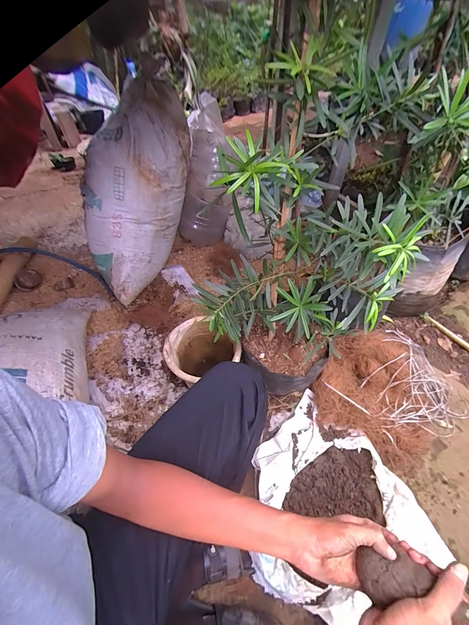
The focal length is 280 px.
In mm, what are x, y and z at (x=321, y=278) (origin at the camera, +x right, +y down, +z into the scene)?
(171, -67, 549)

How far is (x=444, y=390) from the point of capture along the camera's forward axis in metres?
0.814

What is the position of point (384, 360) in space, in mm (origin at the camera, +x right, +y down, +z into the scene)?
(423, 136, 790)

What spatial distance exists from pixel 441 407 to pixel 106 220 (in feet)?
4.009

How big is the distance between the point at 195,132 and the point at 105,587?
124.2cm

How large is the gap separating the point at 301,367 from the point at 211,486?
1.243ft

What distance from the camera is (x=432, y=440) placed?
72.8 cm

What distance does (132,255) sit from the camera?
107.8 centimetres

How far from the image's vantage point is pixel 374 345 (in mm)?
801

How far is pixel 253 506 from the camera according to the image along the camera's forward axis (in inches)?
15.52

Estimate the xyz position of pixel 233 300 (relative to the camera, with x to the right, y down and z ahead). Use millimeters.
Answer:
(-2, -26, 604)

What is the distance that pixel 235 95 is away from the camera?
231.6 centimetres

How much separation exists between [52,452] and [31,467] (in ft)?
0.102

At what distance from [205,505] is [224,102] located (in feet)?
8.906

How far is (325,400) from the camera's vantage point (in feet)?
2.421

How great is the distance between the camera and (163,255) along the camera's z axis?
113.9 centimetres

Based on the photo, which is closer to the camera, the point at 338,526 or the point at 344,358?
the point at 338,526

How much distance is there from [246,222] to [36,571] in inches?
47.55

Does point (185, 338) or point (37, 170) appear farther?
point (37, 170)

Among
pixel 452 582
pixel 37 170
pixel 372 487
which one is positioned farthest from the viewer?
pixel 37 170

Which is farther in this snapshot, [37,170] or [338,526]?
[37,170]

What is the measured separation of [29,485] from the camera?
0.776 ft

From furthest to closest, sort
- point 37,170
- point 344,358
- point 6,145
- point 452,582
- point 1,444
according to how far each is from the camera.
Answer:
1. point 37,170
2. point 6,145
3. point 344,358
4. point 452,582
5. point 1,444
